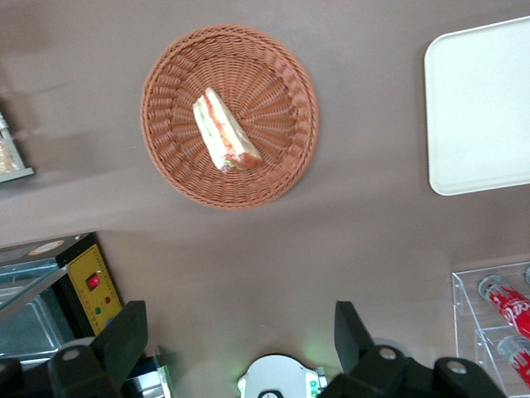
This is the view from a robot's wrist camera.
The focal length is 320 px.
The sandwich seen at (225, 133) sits 367 mm from the gripper's fingertips.
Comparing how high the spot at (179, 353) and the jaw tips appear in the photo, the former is lower.
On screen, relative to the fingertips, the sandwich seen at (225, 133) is higher.
